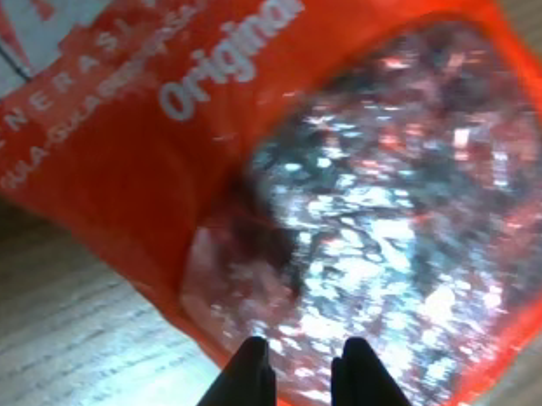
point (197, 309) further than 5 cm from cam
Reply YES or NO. YES.
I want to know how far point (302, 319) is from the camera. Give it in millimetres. The camera is 112 mm from point (302, 319).
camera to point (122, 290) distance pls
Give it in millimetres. That's 129 mm.
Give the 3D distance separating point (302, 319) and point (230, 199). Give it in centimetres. 2.8 cm or so.
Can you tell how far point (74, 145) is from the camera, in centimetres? Approximately 10.1 cm.
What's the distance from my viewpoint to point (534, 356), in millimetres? Point (534, 356) sits about 171 mm away.
